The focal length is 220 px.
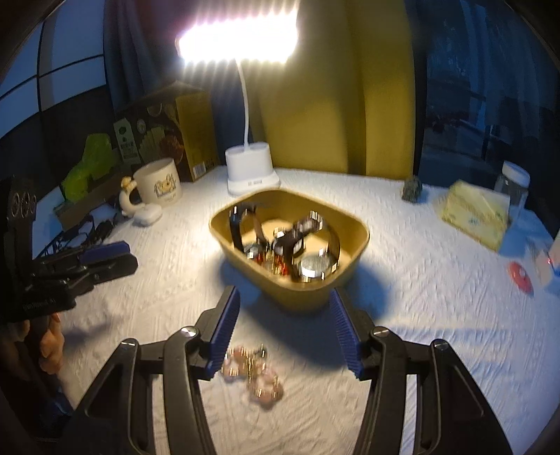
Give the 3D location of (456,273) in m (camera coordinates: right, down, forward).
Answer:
(0.212, 0.048, 0.197)

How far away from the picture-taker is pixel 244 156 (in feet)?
1.303

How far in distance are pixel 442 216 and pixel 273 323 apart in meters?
0.302

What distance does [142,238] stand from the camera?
1.038ft

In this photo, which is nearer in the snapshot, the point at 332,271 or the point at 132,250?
the point at 332,271

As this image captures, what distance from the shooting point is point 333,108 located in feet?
1.181

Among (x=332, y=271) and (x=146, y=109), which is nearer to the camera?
(x=332, y=271)

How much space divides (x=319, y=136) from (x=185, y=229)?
317 mm

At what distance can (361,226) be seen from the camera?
0.208 metres

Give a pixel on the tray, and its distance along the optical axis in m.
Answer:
(290, 290), 0.158 m

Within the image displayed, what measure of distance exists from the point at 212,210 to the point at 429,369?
14.68 inches

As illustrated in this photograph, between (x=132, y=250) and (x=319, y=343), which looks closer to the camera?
(x=319, y=343)

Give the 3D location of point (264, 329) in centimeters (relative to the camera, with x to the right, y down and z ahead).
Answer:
(-1.8, 8.9, 18.6)

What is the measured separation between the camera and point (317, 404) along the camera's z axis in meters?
0.125

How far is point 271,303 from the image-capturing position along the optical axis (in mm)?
208

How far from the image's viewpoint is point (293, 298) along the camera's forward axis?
0.167 metres

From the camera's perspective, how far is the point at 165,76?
0.418 meters

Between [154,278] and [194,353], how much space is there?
0.738 ft
